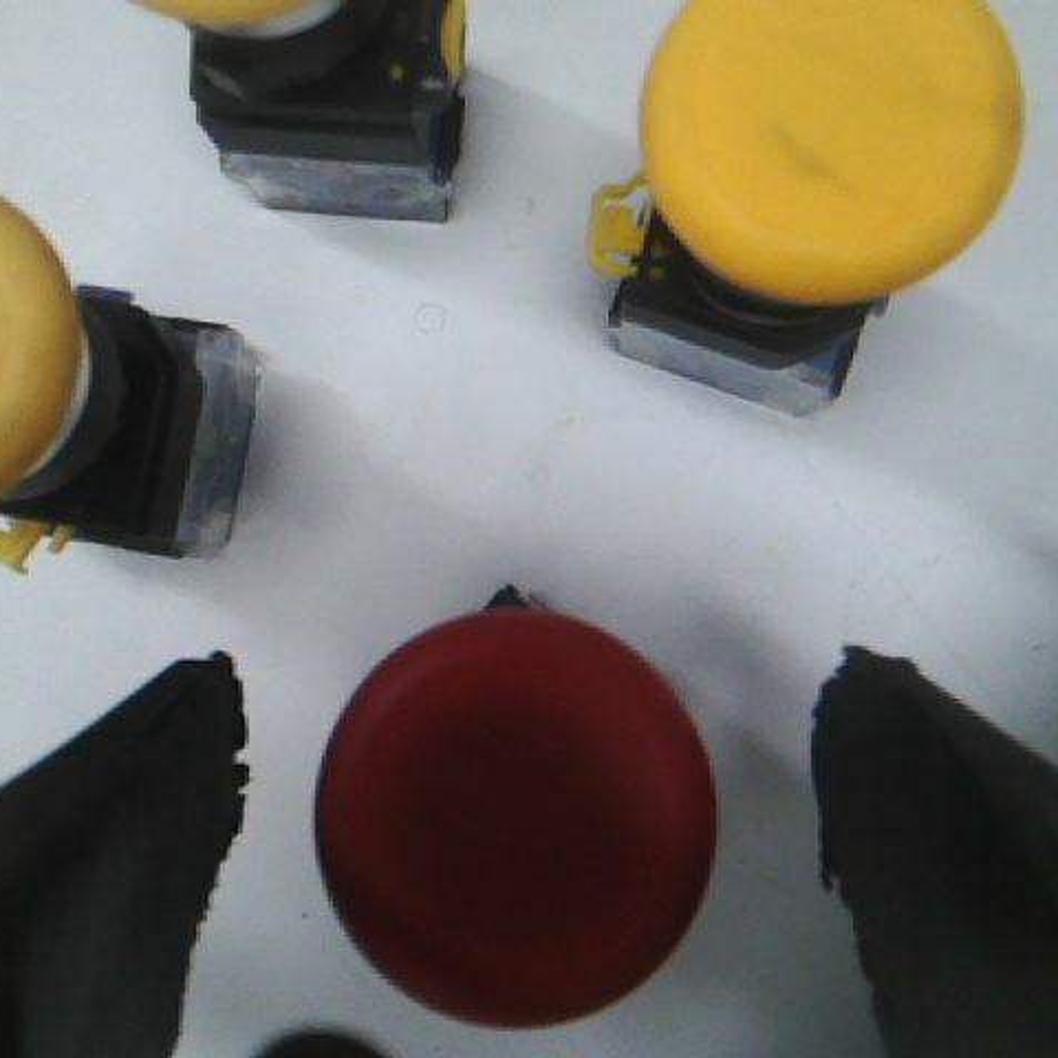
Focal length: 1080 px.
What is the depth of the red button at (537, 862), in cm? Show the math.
Physical span ≈ 3.8 cm
Endpoints: (423, 634), (607, 1002)
Span in pixels = √((607 − 423)² + (1002 − 634)²) = 411 px
Distance from the camera = focal length × physical span ÷ span in pixels = 1080 × 3.8 ÷ 411 = 10.0 cm
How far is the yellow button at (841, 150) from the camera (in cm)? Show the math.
Physical span ≈ 3.7 cm
Endpoints: (644, 150), (1017, 150)
Span in pixels = 1017 − 644 = 373 px
Distance from the camera = focal length × physical span ÷ span in pixels = 1080 × 3.7 ÷ 373 = 10.7 cm
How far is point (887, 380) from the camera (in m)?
0.180
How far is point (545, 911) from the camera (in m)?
0.101
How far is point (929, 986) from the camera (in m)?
0.100
